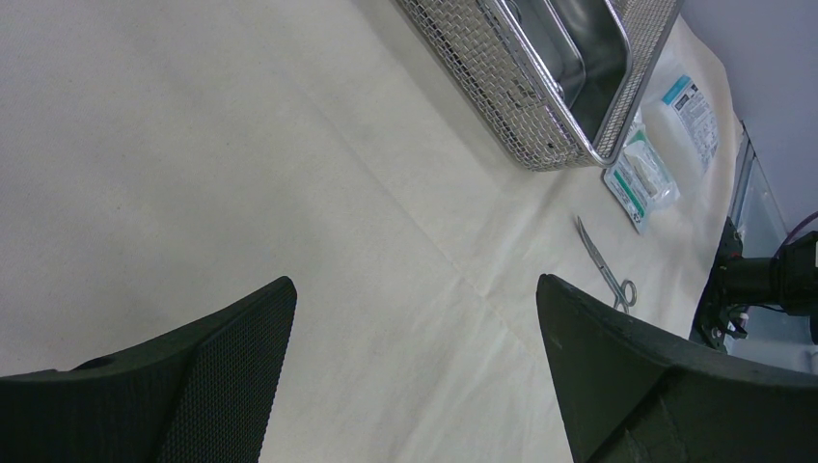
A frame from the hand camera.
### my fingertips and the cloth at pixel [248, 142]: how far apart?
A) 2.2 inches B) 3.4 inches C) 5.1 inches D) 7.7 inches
C

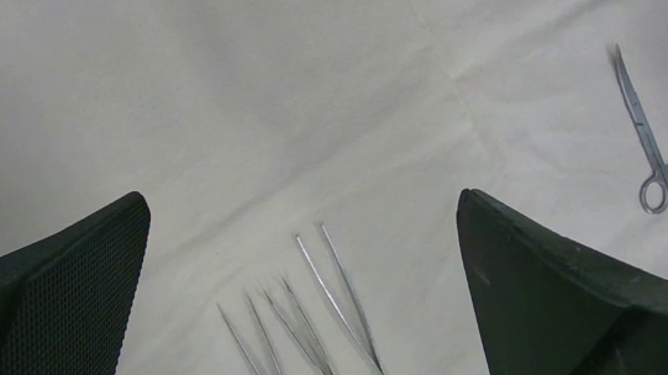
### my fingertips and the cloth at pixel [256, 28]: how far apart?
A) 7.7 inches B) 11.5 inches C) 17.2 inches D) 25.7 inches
A

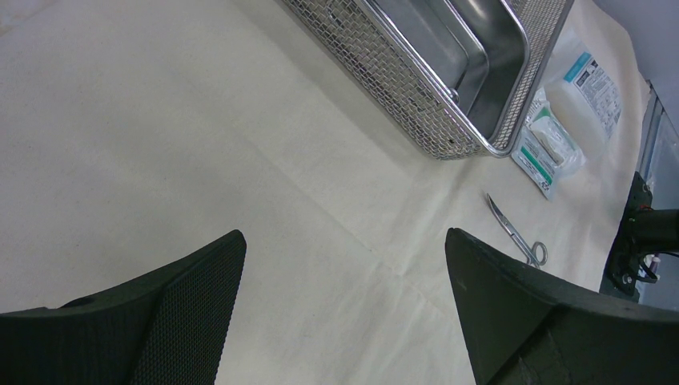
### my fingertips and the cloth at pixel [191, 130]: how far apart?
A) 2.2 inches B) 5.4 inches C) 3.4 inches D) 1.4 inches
B

